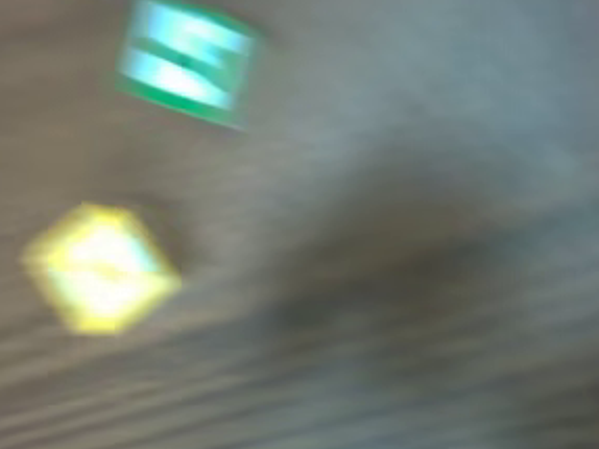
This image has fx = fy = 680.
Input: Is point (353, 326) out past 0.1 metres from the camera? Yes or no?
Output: Yes
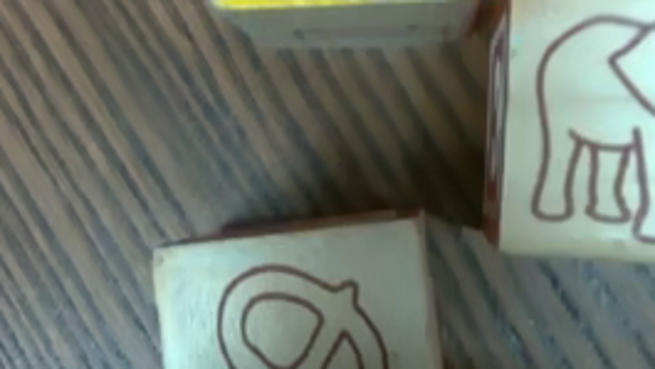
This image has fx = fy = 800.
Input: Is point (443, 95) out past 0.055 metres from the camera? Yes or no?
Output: Yes
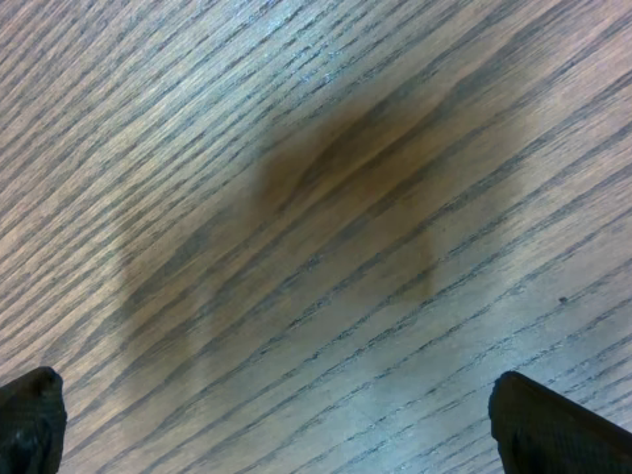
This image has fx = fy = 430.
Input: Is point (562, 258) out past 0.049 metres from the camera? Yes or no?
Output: Yes
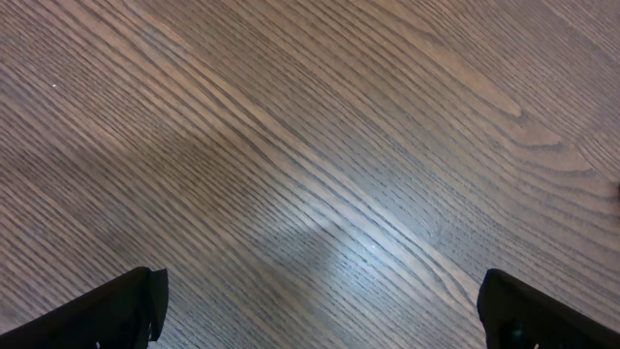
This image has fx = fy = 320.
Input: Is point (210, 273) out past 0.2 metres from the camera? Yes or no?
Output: No
